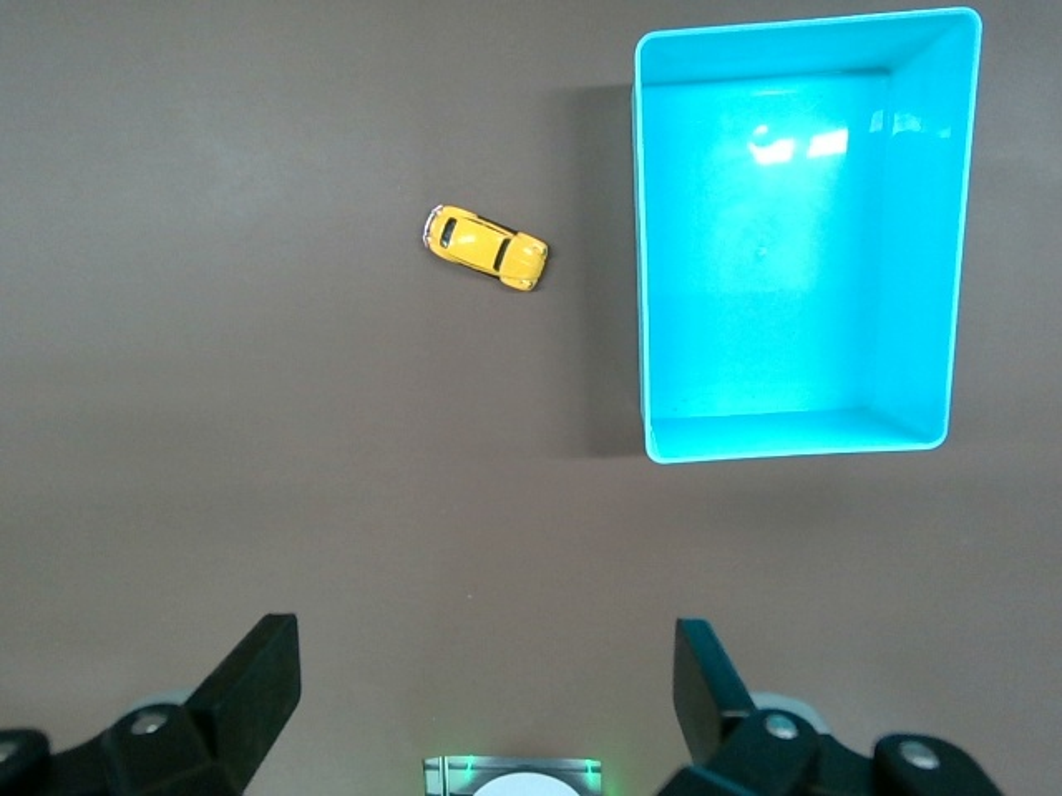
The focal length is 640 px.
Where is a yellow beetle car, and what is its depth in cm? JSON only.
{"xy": [467, 239], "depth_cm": 55.5}
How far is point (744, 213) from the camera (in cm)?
57.2
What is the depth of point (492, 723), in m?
0.696
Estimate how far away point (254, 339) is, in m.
0.608
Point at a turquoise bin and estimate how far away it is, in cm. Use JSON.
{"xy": [802, 148], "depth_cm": 55.8}
